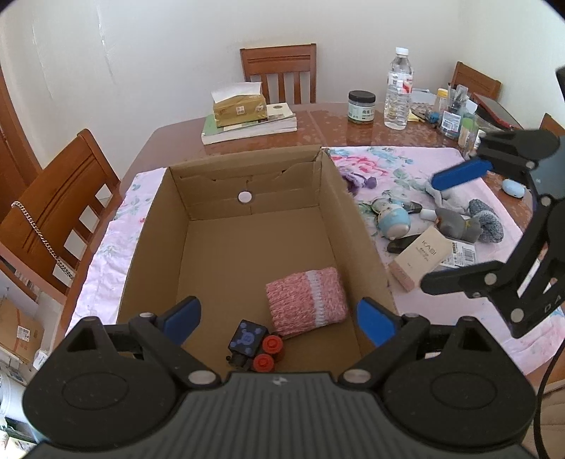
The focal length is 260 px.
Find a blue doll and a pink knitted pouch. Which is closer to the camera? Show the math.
Blue doll: at (394, 219), depth ≈ 32.5 cm
Pink knitted pouch: at (307, 301), depth ≈ 26.2 cm
Depths: 26.2 < 32.5
Closer to the camera: pink knitted pouch
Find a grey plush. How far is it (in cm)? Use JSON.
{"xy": [457, 222], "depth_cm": 31.3}
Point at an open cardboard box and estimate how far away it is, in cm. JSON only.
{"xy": [339, 198], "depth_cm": 29.4}
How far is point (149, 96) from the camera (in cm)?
120.2
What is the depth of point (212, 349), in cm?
26.3
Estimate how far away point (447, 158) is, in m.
0.487
